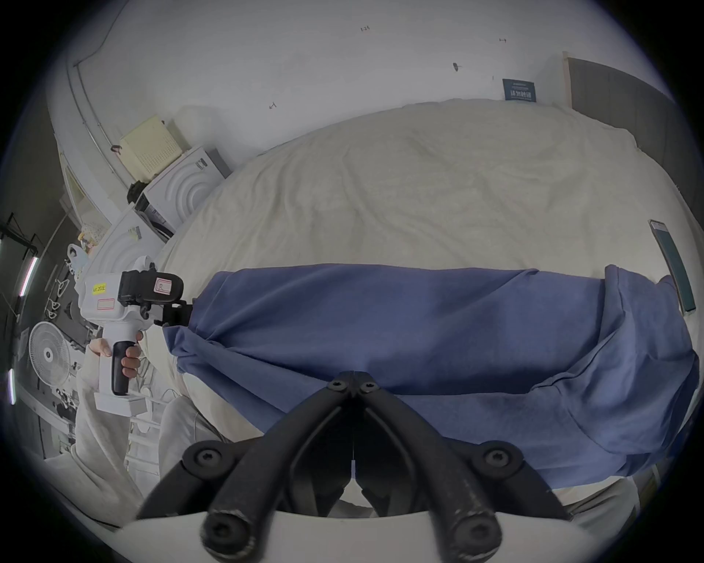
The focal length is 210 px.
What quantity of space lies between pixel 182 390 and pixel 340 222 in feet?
1.306

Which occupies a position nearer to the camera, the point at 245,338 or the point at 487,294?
the point at 487,294

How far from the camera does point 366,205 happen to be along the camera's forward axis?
0.916 ft

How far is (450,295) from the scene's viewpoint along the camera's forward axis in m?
0.157

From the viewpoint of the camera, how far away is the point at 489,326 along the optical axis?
0.422ft

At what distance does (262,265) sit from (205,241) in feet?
1.086

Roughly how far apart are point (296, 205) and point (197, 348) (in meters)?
0.285

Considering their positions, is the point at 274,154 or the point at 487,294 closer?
the point at 487,294

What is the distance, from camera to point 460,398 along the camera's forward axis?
112 millimetres

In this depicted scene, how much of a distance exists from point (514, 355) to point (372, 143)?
50.4 cm

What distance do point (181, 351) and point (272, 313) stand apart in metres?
0.163

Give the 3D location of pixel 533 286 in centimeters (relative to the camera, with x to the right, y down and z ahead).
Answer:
(14.7, 0.3, 12.7)

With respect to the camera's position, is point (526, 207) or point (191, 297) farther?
point (191, 297)

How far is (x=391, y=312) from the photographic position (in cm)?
16.9

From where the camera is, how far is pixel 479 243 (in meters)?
0.181

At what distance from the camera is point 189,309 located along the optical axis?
261 millimetres

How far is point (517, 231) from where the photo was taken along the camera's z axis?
17.1 cm

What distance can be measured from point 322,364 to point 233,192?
0.760m

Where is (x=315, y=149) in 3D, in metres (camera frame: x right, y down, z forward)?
(-0.118, -0.423, 0.576)

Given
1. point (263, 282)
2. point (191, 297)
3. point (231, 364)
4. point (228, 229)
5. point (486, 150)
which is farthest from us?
point (228, 229)

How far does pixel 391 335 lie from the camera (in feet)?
0.518

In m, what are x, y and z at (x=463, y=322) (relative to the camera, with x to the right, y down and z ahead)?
(0.083, 0.030, 0.140)

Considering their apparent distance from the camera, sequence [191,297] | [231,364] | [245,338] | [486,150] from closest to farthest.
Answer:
[231,364]
[245,338]
[486,150]
[191,297]
